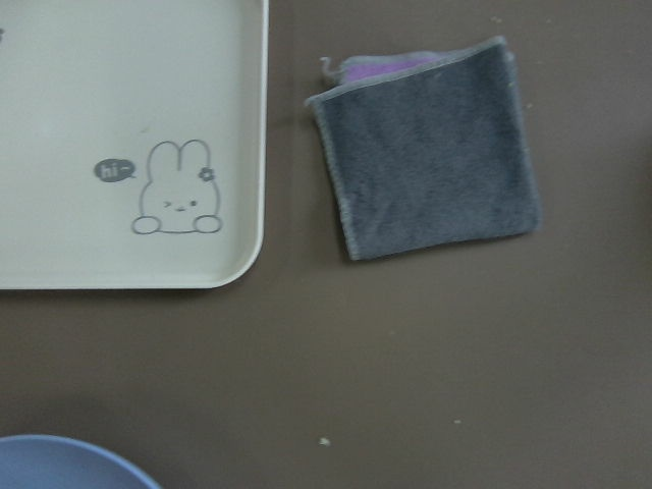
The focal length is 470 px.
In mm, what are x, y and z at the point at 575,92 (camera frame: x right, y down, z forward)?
(161, -98, 306)

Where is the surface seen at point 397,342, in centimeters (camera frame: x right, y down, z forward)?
(4.5, 6.3, 29.8)

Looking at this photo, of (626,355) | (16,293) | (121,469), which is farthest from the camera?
(16,293)

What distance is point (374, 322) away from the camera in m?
0.300

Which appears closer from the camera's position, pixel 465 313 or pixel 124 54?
pixel 465 313

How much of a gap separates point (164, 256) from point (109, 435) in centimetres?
12.0

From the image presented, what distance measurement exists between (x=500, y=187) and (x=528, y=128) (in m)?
0.047

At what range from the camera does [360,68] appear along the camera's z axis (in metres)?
0.306

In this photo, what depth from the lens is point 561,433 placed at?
0.288 metres

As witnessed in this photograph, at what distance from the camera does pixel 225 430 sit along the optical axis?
298mm

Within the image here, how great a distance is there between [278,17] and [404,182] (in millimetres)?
145

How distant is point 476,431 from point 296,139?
0.218 m

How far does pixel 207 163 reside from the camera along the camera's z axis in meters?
0.314

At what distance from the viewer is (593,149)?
302mm

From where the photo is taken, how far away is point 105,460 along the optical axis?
10.58 inches

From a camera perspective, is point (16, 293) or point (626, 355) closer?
point (626, 355)

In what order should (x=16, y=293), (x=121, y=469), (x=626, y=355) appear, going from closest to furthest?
(x=121, y=469) → (x=626, y=355) → (x=16, y=293)

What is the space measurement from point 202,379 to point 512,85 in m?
0.273

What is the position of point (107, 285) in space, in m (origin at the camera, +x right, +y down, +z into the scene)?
(-0.140, 0.027, 0.301)

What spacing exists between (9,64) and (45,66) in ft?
0.086

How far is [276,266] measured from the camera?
30.6 cm

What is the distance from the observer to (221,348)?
0.995 feet

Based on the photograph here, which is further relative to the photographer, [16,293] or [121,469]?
[16,293]
